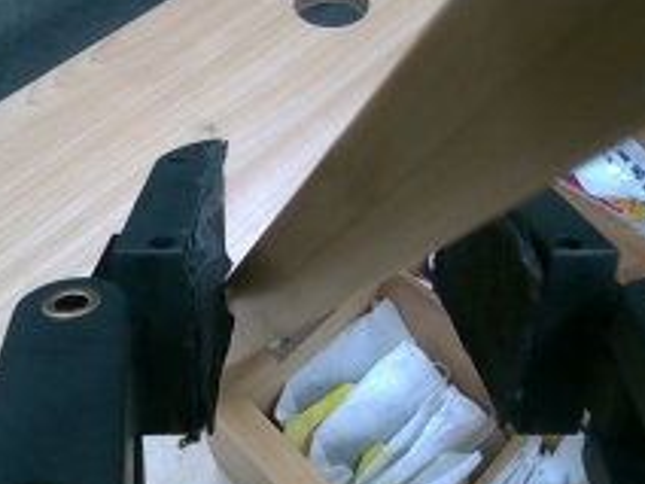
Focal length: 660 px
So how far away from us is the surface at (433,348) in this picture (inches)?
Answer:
9.4 inches.
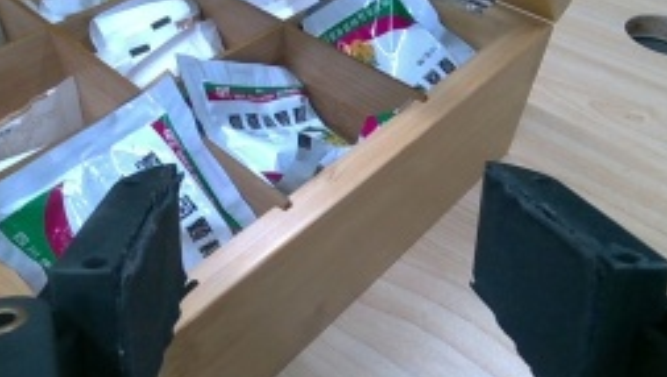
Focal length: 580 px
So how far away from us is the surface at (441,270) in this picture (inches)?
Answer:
9.8 inches.
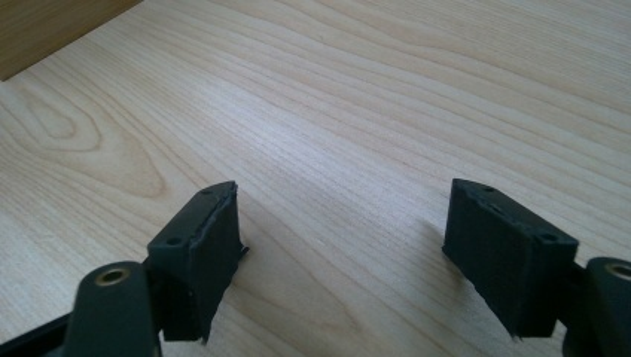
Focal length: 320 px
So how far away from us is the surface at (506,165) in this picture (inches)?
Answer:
4.7 inches.
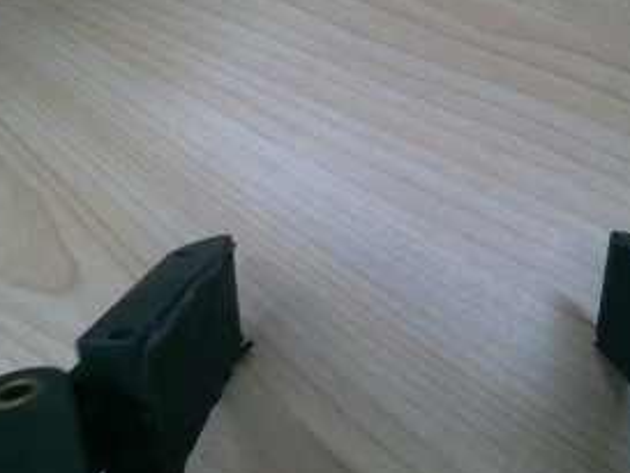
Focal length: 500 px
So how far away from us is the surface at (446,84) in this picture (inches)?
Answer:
5.2 inches.
